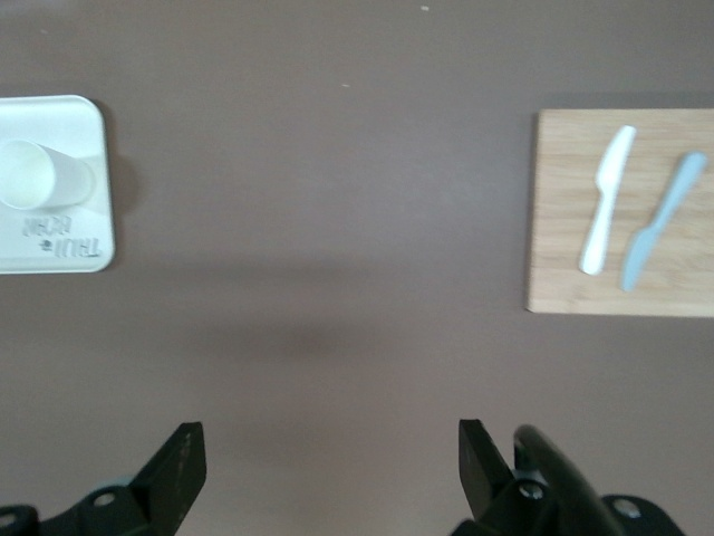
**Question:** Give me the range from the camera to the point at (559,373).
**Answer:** 21.3 inches

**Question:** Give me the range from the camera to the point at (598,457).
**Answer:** 21.6 inches

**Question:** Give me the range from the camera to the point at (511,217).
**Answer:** 20.6 inches

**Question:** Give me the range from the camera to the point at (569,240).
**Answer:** 20.1 inches

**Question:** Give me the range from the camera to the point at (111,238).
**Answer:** 21.9 inches

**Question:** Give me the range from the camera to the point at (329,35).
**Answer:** 20.2 inches

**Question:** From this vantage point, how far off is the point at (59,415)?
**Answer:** 23.3 inches

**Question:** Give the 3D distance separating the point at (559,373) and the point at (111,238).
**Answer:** 23.6 inches

